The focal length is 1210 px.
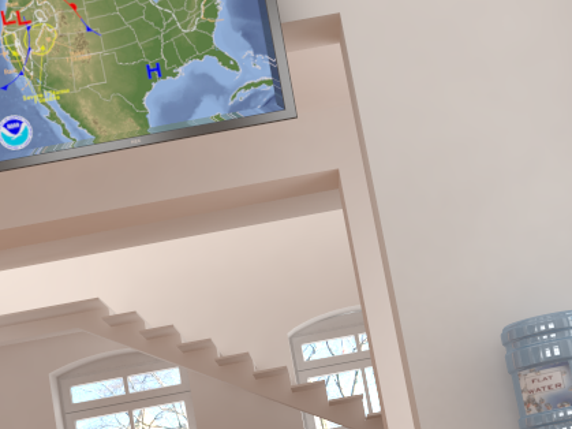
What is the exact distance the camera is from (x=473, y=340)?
4949 millimetres

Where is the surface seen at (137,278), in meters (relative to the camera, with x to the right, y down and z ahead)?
(-1.42, 0.61, 11.61)

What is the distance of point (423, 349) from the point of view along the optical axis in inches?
195

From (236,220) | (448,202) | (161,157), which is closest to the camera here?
(448,202)

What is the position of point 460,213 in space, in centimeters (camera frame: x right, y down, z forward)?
(73, 0, 508)

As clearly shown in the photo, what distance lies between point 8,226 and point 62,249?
2402 mm

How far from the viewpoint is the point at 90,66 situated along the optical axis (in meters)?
5.13

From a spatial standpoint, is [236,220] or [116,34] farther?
[236,220]

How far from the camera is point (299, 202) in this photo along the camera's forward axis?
9976 mm

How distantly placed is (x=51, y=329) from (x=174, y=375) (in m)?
2.87

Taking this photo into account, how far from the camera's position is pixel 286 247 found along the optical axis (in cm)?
1162

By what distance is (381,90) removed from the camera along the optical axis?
522cm

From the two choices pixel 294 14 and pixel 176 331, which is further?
pixel 176 331

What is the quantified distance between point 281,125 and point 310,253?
156 inches

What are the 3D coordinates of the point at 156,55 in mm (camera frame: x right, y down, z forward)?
(-541, -660, 5137)

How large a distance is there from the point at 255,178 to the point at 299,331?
170 inches

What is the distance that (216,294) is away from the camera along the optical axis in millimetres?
11542

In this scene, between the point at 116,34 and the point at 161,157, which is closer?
the point at 116,34

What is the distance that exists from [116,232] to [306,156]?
268cm

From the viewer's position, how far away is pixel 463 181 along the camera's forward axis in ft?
16.8

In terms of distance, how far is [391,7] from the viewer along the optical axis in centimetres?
530

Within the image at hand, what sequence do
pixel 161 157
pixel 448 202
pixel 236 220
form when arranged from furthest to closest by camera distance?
pixel 236 220, pixel 161 157, pixel 448 202

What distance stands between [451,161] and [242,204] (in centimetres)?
315
